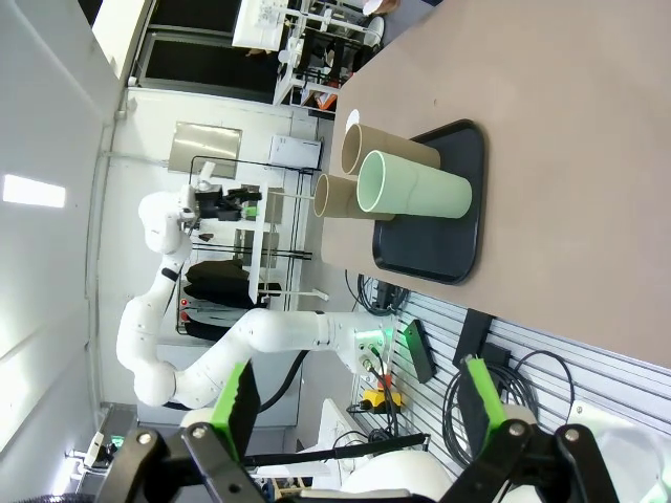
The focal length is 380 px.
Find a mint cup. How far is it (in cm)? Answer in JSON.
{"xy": [396, 186], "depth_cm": 48.2}
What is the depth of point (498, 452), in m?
0.084
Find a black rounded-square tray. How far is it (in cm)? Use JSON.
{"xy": [432, 248], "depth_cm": 63.3}
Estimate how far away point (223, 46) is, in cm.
421.0
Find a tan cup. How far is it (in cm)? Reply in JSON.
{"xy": [362, 138], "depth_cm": 55.6}
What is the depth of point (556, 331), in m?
0.379
